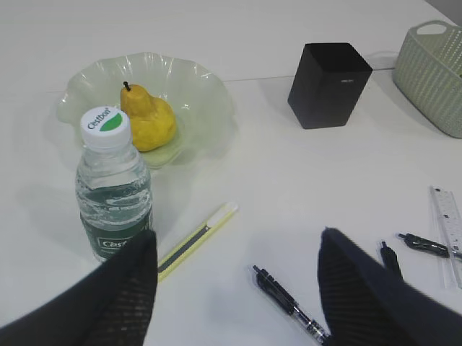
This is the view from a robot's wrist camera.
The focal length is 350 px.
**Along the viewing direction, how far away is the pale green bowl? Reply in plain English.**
Seen from the camera, the pale green bowl lies at a depth of 51.2 centimeters.

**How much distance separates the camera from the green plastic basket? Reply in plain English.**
The distance from the camera to the green plastic basket is 56.8 centimeters.

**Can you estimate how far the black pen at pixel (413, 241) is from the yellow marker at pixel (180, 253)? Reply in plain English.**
In the real scene, the yellow marker at pixel (180, 253) and the black pen at pixel (413, 241) are separated by 27.0 centimeters, point to point.

